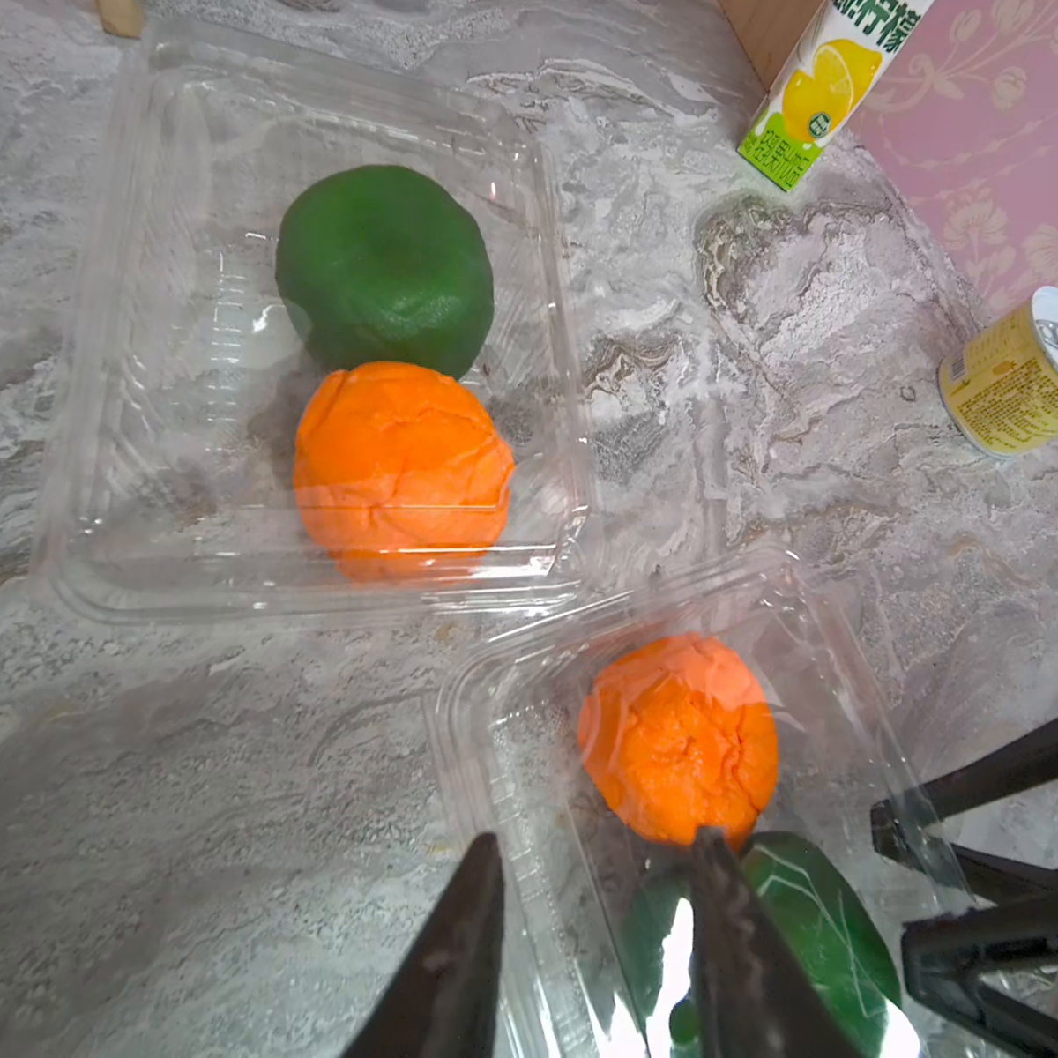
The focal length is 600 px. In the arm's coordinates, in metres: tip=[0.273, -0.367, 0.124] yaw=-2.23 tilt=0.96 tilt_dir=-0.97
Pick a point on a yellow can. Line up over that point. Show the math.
Yellow can: pixel (1031, 380)
Spot straight below the gripper: (460, 833)
Offset right in the image ≈ 0.287 m
Offset up in the image ≈ 0.209 m
Image right, in the arm's axes = (cos(yaw), sin(yaw)) = (cos(-2.23), sin(-2.23)) = (-0.612, -0.790)
Image up, in the arm's axes = (-sin(yaw), cos(yaw)) = (0.790, -0.612)
Move = offset right * image right + offset up * image up = 0.287 * (-0.612, -0.790) + 0.209 * (0.790, -0.612) = (-0.011, -0.355) m
Goal = tip + move = (0.273, -0.367) + (-0.011, -0.355) = (0.262, -0.722) m
Distance to move = sqrt((-0.011)^2 + (-0.355)^2) = 0.355 m
Lined up before the move (within 0.02 m)? 0.355 >= 0.02, so no
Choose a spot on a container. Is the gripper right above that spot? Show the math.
Container: pixel (167, 523)
Spot straight below the gripper: (460, 833)
Offset right in the image ≈ -0.101 m
Offset up in the image ≈ 0.084 m
Image right, in the arm's axes = (cos(yaw), sin(yaw)) = (cos(-2.23), sin(-2.23)) = (-0.612, -0.790)
Image up, in the arm's axes = (-sin(yaw), cos(yaw)) = (0.790, -0.612)
Move = offset right * image right + offset up * image up = -0.101 * (-0.612, -0.790) + 0.084 * (0.790, -0.612) = (0.128, 0.028) m
Goal = tip + move = (0.273, -0.367) + (0.128, 0.028) = (0.401, -0.339) m
Distance to move = sqrt(0.128^2 + 0.028^2) = 0.131 m
Lined up (within 0.02 m)? 0.131 >= 0.02, so no
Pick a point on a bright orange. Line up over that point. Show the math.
Bright orange: pixel (403, 457)
Spot straight below the gripper: (460, 833)
Offset right in the image ≈ -0.036 m
Offset up in the image ≈ 0.089 m
Image right, in the arm's axes = (cos(yaw), sin(yaw)) = (cos(-2.23), sin(-2.23)) = (-0.612, -0.790)
Image up, in the arm's axes = (-sin(yaw), cos(yaw)) = (0.790, -0.612)
Move = offset right * image right + offset up * image up = -0.036 * (-0.612, -0.790) + 0.089 * (0.790, -0.612) = (0.092, -0.026) m
Goal = tip + move = (0.273, -0.367) + (0.092, -0.026) = (0.365, -0.393) m
Distance to move = sqrt(0.092^2 + (-0.026)^2) = 0.096 m
Lined up before the move (within 0.02 m)? 0.096 >= 0.02, so no
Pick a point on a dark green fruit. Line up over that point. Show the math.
Dark green fruit: pixel (385, 277)
Spot straight below the gripper: (460, 833)
Offset right in the image ≈ -0.048 m
Offset up in the image ≈ 0.149 m
Image right, in the arm's axes = (cos(yaw), sin(yaw)) = (cos(-2.23), sin(-2.23)) = (-0.612, -0.790)
Image up, in the arm's axes = (-sin(yaw), cos(yaw)) = (0.790, -0.612)
Move = offset right * image right + offset up * image up = -0.048 * (-0.612, -0.790) + 0.149 * (0.790, -0.612) = (0.147, -0.053) m
Goal = tip + move = (0.273, -0.367) + (0.147, -0.053) = (0.420, -0.420) m
Distance to move = sqrt(0.147^2 + (-0.053)^2) = 0.156 m
Lined up before the move (within 0.02 m)? 0.156 >= 0.02, so no
